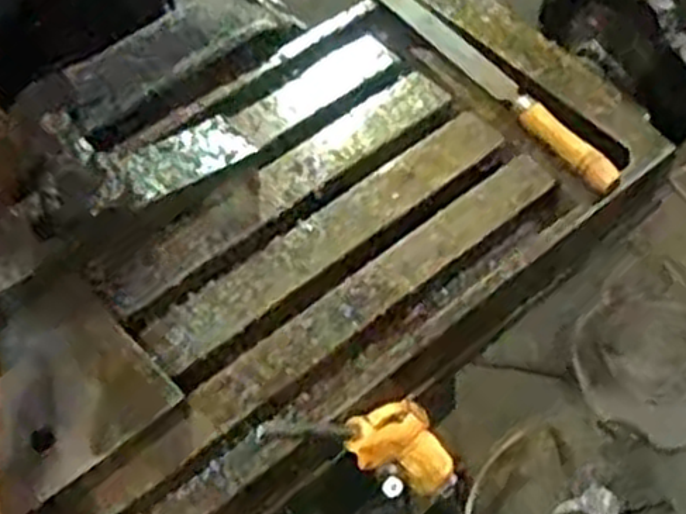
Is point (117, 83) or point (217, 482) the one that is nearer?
point (217, 482)

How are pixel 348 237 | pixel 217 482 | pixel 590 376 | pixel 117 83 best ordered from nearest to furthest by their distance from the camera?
1. pixel 217 482
2. pixel 348 237
3. pixel 117 83
4. pixel 590 376

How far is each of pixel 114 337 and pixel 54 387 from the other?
3.9cm

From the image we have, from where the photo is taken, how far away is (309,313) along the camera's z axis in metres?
0.54

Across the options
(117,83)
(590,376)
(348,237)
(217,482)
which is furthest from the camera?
(590,376)

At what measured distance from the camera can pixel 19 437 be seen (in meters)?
0.50

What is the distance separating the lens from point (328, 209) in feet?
1.94

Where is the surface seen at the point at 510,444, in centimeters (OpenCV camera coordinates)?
(21.9, 24.4, 123.3)

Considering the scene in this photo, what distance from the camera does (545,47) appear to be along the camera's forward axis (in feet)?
2.13

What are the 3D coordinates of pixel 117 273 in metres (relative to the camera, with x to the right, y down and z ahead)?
(-0.124, 0.010, 0.558)

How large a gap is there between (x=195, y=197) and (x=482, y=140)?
0.18 meters

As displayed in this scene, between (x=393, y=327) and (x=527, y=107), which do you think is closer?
(x=393, y=327)

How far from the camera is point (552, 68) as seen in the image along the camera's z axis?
25.16 inches

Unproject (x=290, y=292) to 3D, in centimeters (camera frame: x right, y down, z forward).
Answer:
(-2.9, 2.0, 55.6)

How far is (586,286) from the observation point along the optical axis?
150.8 centimetres

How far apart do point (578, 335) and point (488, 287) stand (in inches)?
39.07

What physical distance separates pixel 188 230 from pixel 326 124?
0.12m

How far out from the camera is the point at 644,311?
4.906 ft

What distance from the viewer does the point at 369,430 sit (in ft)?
1.68

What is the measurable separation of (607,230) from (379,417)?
1.09 m

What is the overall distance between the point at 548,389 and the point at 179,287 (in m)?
1.00

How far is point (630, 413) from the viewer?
4.735ft
